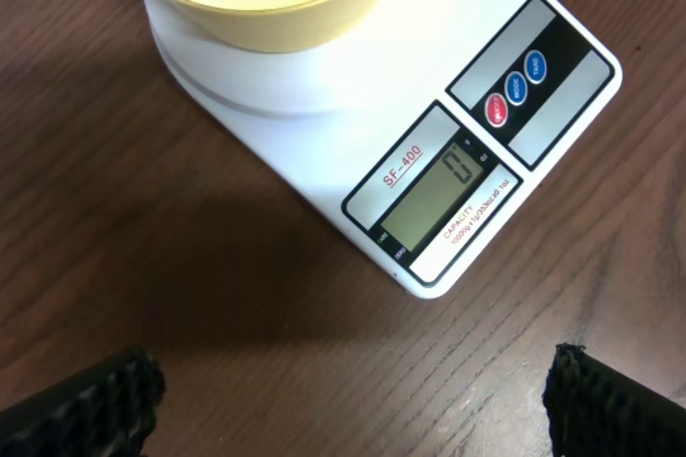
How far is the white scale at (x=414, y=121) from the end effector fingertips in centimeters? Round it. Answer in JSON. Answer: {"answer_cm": 13}
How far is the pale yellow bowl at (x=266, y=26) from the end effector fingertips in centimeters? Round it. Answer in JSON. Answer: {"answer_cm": 11}
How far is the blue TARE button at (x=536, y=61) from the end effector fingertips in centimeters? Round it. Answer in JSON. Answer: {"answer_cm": 17}
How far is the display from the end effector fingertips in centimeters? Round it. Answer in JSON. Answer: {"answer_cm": 12}
